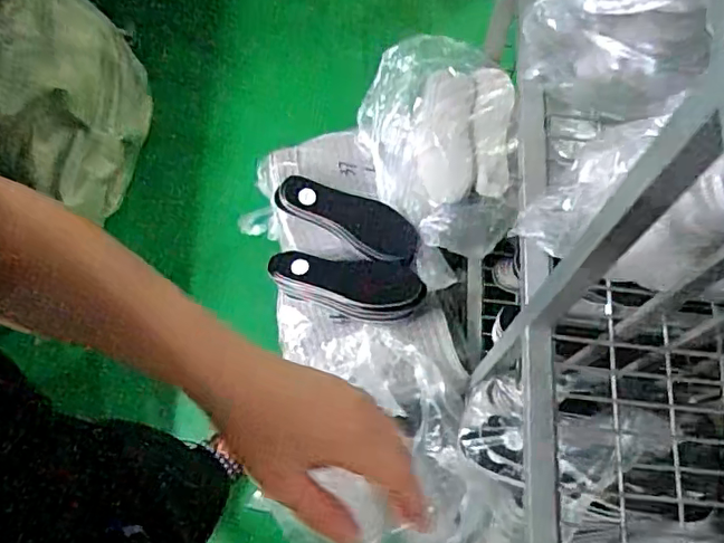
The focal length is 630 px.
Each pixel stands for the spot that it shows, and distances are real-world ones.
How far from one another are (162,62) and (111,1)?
200 millimetres

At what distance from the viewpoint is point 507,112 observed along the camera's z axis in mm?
978

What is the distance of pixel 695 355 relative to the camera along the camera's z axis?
0.682 m

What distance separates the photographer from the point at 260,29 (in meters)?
1.728

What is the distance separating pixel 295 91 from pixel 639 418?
134.9 cm

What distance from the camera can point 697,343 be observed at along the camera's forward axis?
676 millimetres

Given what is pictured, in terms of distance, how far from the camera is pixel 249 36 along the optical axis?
68.46 inches

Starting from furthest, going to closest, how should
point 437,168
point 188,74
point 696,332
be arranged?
1. point 188,74
2. point 437,168
3. point 696,332

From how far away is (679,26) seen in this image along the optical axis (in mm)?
612

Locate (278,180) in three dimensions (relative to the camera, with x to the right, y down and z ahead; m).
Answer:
(-0.141, -0.153, 1.070)

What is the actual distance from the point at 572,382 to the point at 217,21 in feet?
4.711

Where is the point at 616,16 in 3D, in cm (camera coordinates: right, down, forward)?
(24.6, -24.7, 62.5)

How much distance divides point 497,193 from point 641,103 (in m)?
0.283

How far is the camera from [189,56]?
1.839 meters

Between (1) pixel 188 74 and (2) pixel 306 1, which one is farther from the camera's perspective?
(1) pixel 188 74

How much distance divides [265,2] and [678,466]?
149.4 centimetres

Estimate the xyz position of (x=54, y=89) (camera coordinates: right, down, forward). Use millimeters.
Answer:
(-572, -337, 1174)

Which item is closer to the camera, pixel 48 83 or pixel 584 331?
pixel 584 331

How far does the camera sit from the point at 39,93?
1.166 meters

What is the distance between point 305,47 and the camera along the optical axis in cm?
170.1

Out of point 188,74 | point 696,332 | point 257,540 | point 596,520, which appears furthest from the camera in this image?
point 188,74

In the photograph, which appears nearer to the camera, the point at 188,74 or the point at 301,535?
the point at 301,535

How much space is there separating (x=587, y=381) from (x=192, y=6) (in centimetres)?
148.5
